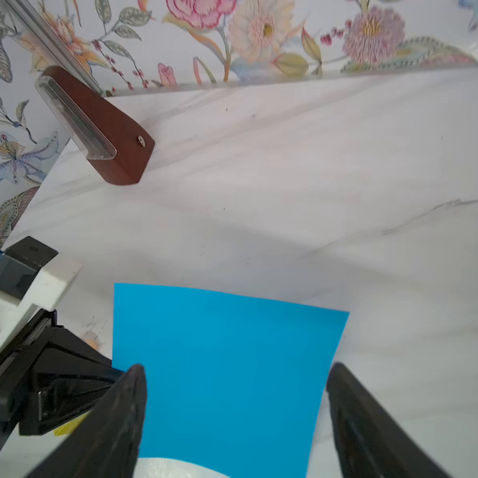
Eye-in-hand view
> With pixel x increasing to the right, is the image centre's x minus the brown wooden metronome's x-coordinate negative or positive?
positive
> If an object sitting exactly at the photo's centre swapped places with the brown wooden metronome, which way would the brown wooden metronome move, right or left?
right
